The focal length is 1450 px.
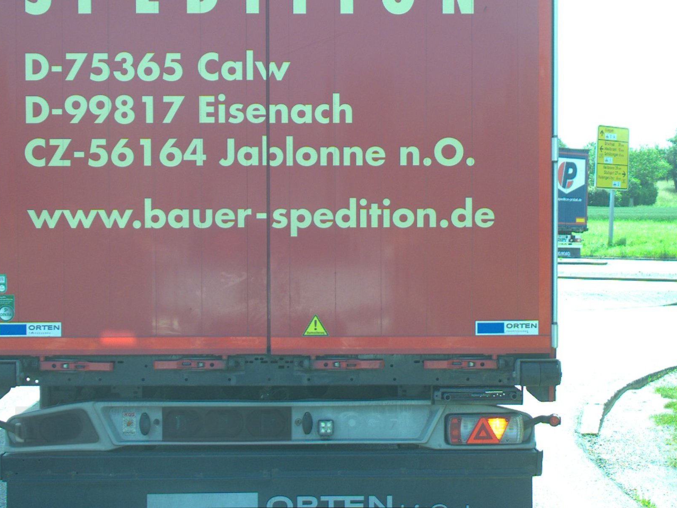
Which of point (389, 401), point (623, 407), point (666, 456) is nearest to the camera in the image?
point (389, 401)

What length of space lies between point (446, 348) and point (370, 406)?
7.44 feet

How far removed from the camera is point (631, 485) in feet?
29.4

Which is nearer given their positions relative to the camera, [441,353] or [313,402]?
[441,353]

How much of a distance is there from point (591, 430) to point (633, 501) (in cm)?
258

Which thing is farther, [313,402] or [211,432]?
[313,402]

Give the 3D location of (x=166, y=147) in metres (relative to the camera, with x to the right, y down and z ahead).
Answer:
(-0.75, -0.46, 6.32)

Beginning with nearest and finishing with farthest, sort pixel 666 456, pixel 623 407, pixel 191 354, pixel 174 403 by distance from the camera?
pixel 191 354, pixel 174 403, pixel 666 456, pixel 623 407

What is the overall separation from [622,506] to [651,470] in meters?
1.55

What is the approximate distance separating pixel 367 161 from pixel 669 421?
19.6 ft

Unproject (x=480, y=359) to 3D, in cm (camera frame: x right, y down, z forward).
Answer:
(62, 46, 636)

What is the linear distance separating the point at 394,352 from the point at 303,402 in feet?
7.38

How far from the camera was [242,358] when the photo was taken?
248 inches

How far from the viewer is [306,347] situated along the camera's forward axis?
20.7 feet

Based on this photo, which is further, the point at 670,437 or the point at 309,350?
the point at 670,437

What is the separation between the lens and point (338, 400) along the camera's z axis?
8.50 metres

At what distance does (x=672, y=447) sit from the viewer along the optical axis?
1052 centimetres

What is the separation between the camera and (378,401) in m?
8.52

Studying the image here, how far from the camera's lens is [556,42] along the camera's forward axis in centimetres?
628

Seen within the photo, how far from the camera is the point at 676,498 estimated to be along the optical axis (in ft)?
28.3

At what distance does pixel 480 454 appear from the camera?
6515mm

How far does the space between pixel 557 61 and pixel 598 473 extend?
3.57 m

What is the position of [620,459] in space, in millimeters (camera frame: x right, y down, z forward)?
(1918, 1383, 9875)
